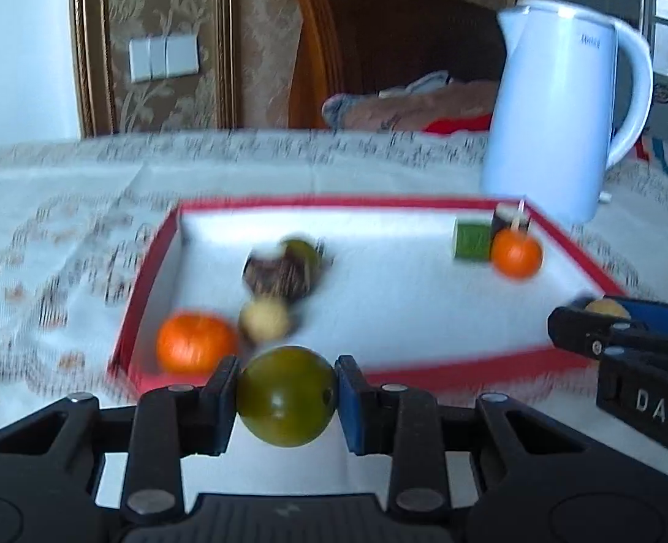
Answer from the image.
Euclidean distance the spot at (370, 150) to the green fruit near (285, 395) = 53.4 cm.
Euclidean distance the spot at (98, 358) to the spot at (259, 374) = 16.5 cm.
Euclidean distance the spot at (93, 155) to the spot at (657, 57) = 375.4 cm.
